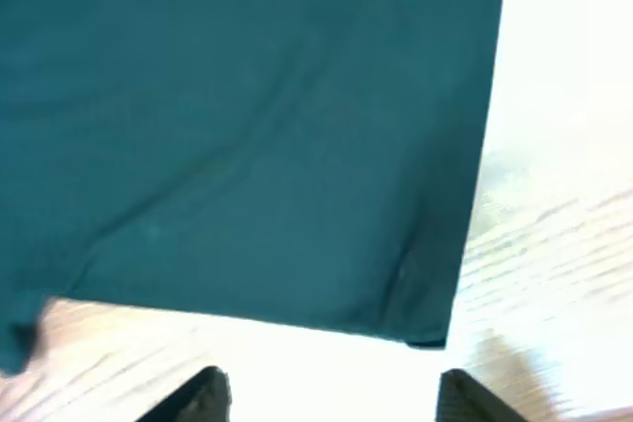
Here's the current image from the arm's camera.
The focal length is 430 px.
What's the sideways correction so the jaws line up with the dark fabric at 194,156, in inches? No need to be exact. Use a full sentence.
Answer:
The horizontal offset in the image from the tool tip to the dark fabric at 194,156 is 5 in to the left.
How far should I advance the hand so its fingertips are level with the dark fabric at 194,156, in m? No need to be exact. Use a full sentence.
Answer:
In the gripper's forward direction, the gap from the tips to the dark fabric at 194,156 measures 0.28 m.
